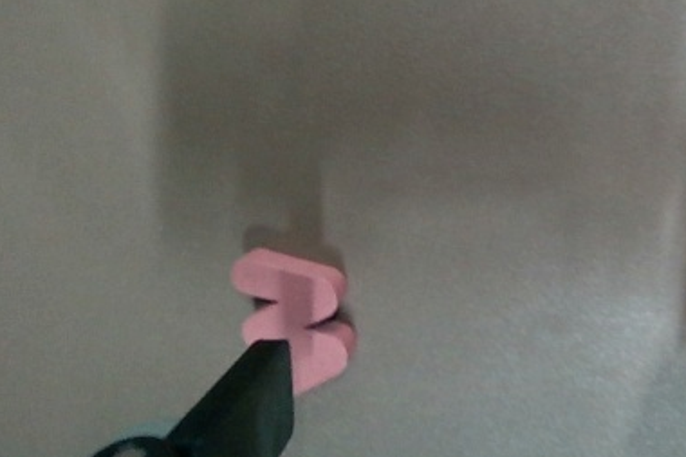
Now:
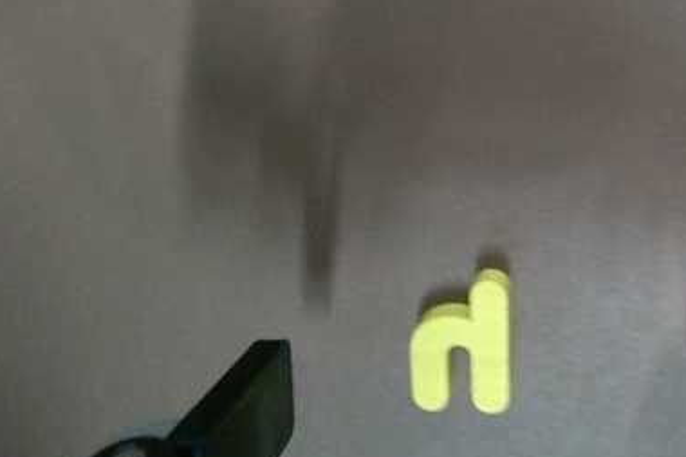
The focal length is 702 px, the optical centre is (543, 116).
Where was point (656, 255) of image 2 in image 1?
out of view
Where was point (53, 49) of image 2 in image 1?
[359, 204]
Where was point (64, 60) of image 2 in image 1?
[369, 215]
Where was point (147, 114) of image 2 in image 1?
[453, 265]
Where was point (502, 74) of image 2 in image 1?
out of view
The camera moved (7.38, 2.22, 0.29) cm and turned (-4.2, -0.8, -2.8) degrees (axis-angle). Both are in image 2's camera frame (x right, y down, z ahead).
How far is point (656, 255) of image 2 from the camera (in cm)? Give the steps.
In image 1: out of view, so can't triangulate
Depth by eye ≈ 16.3 cm
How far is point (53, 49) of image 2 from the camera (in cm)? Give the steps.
In image 1: (359, 204)
Lens distortion: small
Without the rotation = (359, 204) rotated by (4.2, 0.8, 2.8) degrees = (368, 143)
Parallax in x = 368 - 53 = 315 px
Pixels from centre = 368 - 543 = -175 px
Depth = (focal length * move right - pixels from centre * move ahead) / parallax = (702 * 7.38 - (-175) * 0.29) / 315 = (5180.76 - (-50.75)) / 315 = 5231.51 / 315 = 16.6 cm
